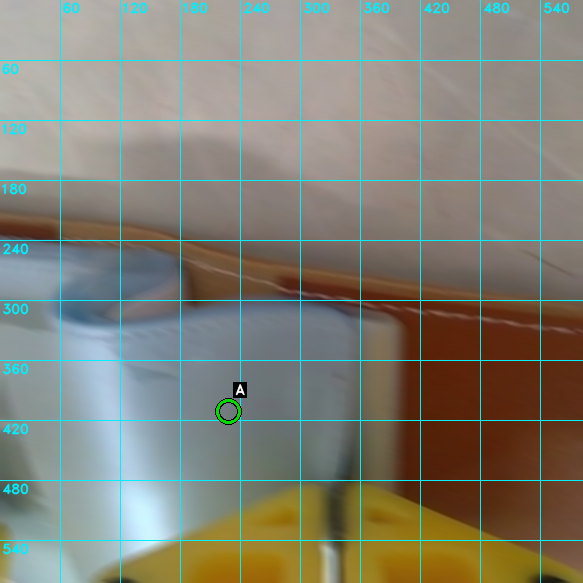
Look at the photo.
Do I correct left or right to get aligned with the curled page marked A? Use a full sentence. Relative to the gripper, the curled page marked A is on the left.
